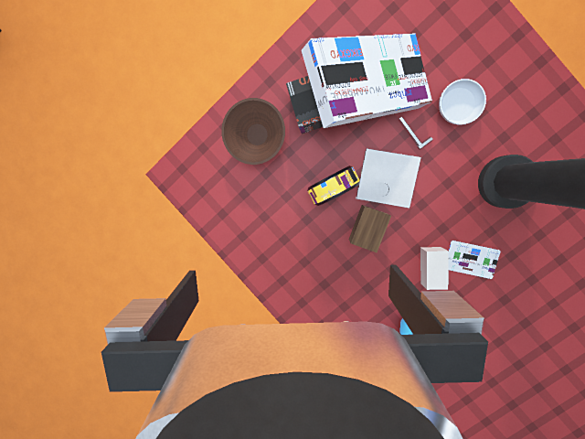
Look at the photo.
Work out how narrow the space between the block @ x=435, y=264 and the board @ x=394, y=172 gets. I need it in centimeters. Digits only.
7.7
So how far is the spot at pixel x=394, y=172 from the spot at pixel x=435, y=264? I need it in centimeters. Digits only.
17.4
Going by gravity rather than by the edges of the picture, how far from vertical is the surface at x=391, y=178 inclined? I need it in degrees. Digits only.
89
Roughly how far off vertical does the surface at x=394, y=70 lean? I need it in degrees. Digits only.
57
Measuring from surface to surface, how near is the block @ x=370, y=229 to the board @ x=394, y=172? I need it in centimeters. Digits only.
0.9
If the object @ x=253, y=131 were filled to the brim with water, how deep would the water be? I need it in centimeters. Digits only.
3.3
